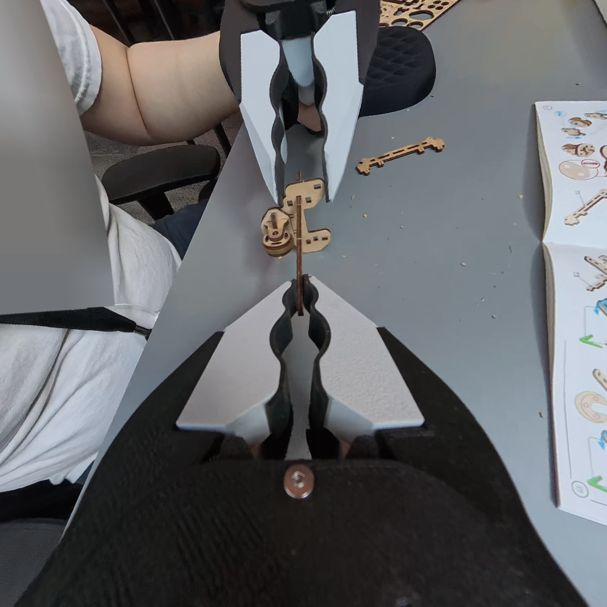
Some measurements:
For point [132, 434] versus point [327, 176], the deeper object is point [327, 176].
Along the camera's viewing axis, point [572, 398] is 133 mm out.
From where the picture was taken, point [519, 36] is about 265 mm away.
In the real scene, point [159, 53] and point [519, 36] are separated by 383 mm, point to point.
